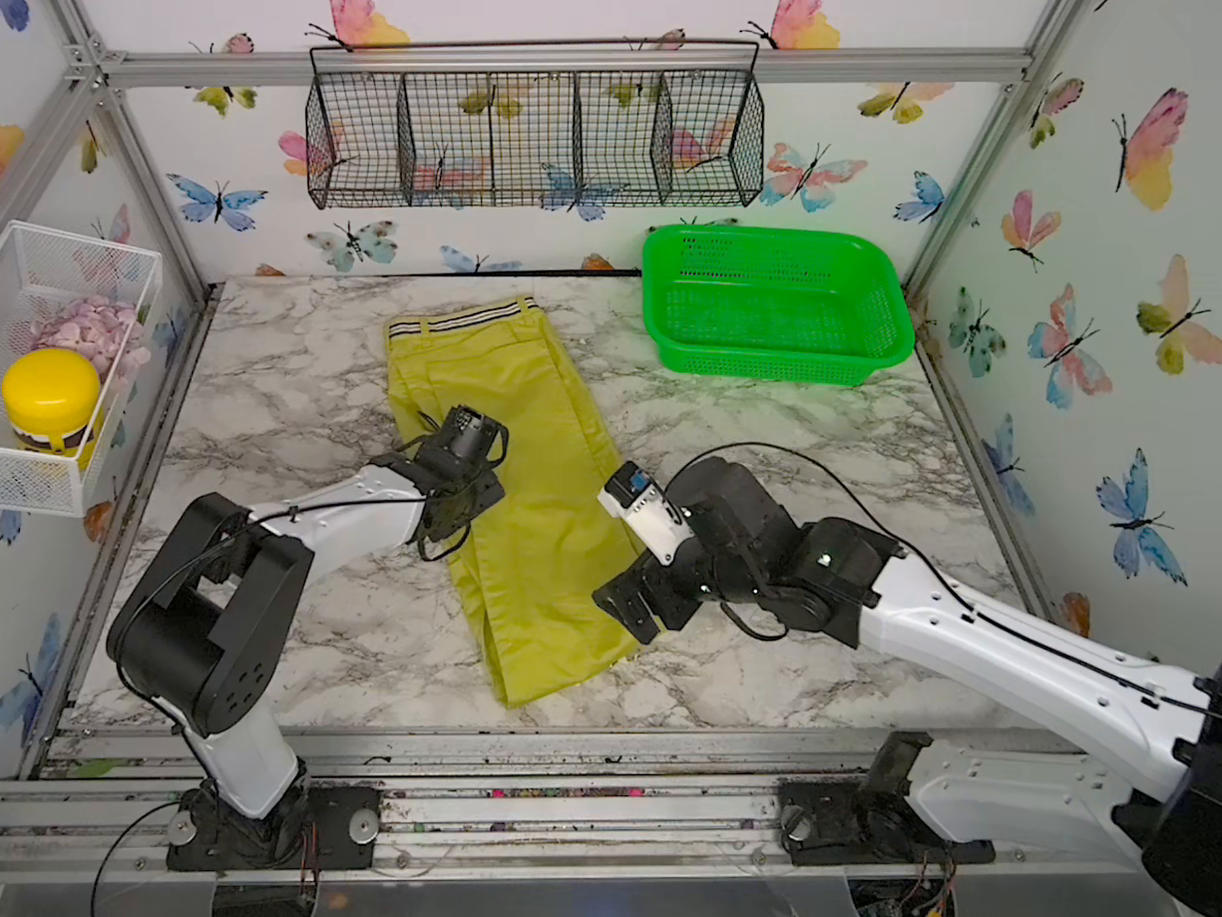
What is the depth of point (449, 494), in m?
0.705
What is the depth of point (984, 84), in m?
0.999
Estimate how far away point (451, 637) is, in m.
0.879
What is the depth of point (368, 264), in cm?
125.4
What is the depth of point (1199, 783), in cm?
39.5
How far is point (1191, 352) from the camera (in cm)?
75.0
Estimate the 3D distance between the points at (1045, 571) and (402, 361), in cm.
90.8
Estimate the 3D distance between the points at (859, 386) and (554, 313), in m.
0.472
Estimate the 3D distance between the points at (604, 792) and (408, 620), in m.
0.284
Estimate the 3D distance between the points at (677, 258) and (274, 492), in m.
0.704
